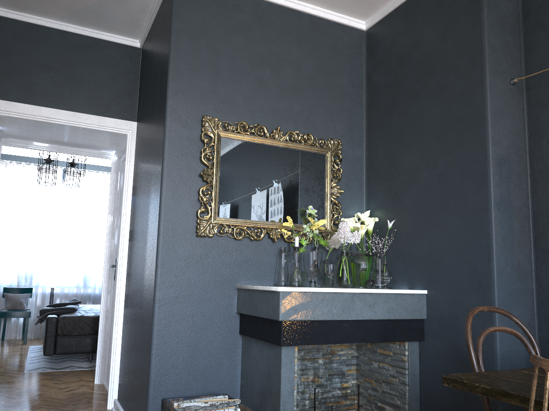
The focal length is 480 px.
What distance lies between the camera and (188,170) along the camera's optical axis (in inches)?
116

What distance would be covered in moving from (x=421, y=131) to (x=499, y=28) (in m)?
0.72

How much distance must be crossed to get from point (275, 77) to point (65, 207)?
228 inches

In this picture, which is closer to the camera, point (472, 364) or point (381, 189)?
point (472, 364)

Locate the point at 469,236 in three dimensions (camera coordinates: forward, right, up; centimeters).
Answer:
(262, 107, -13)

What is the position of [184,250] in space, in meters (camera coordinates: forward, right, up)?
(2.87, -0.55, -0.22)

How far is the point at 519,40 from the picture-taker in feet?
9.05

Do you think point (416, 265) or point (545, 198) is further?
point (416, 265)

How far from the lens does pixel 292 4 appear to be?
11.2ft

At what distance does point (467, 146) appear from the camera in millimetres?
2684

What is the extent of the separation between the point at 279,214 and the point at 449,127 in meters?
1.18

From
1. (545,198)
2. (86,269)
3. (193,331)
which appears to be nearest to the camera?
(545,198)

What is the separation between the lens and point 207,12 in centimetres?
313

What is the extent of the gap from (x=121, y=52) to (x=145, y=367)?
8.56 ft

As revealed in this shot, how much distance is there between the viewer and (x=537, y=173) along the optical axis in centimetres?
261

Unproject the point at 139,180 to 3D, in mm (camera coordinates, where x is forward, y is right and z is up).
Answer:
(3599, -1025, 250)

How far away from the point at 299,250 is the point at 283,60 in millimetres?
1335

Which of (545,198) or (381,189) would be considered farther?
(381,189)

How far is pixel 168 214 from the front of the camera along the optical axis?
9.37 feet

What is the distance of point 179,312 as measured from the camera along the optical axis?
2.82 metres

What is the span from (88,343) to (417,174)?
13.2 feet

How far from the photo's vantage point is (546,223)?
254 cm

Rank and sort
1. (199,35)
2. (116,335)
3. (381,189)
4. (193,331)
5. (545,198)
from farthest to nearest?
(116,335), (381,189), (199,35), (193,331), (545,198)
